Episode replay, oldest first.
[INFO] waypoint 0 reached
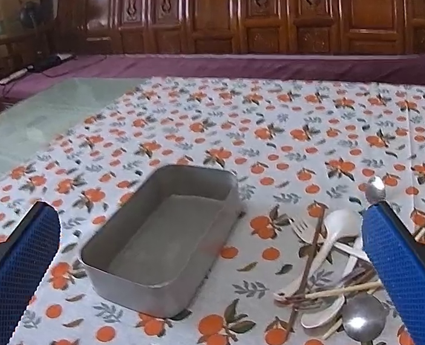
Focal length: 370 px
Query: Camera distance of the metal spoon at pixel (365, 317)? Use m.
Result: 0.326 m.
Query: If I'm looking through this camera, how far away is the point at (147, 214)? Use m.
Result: 0.508 m.
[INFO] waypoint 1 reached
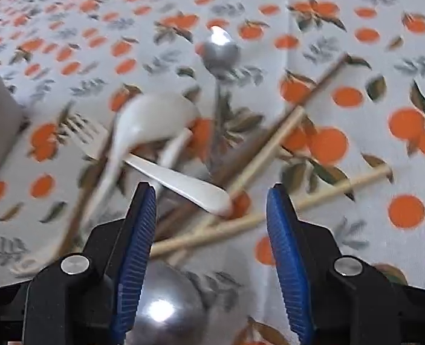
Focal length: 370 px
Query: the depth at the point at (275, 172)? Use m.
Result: 0.217 m.
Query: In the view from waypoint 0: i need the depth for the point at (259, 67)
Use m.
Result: 1.372 m.
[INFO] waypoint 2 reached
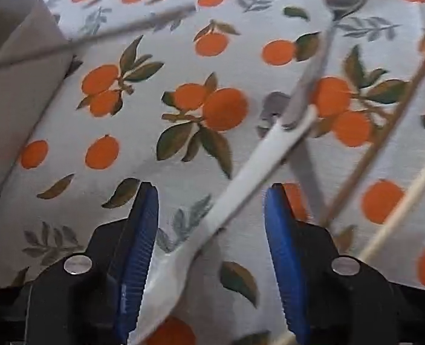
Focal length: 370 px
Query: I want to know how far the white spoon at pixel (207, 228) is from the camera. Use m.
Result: 0.161 m.
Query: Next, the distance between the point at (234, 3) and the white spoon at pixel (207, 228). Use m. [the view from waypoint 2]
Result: 0.158 m.
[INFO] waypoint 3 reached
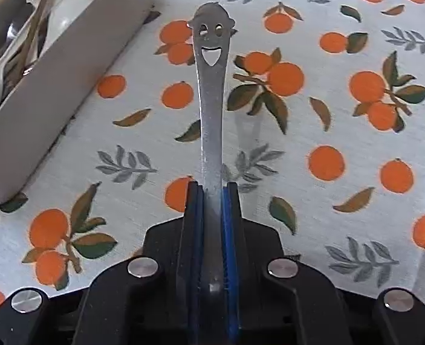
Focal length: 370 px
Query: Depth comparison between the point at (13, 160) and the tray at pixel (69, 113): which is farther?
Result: The tray at pixel (69, 113).
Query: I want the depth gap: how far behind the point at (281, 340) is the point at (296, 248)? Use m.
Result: 0.108 m.
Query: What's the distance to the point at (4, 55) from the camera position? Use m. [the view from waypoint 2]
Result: 0.180 m.
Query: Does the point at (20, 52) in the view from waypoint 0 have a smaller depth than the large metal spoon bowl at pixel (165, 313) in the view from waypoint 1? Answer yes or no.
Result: No.
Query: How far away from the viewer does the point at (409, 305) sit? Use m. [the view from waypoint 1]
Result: 0.071 m.
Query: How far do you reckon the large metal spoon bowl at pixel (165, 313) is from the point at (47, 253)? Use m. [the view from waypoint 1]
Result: 0.090 m.
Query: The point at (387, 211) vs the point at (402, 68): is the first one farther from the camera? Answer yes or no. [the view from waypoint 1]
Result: No.
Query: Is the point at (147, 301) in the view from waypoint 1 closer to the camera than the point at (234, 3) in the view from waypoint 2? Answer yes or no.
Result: Yes.
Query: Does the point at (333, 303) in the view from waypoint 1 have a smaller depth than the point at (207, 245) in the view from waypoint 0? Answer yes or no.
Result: Yes.
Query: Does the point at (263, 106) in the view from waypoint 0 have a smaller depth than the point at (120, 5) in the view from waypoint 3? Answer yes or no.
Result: No.
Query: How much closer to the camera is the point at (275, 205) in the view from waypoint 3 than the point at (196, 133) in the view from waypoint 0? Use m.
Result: 0.524 m.
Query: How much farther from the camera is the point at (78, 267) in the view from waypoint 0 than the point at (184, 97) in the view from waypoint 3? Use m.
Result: 0.210 m.
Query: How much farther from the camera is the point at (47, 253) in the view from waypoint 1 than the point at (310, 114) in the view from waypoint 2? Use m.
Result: 0.040 m.
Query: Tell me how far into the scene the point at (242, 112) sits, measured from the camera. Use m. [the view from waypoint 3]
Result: 0.222 m.
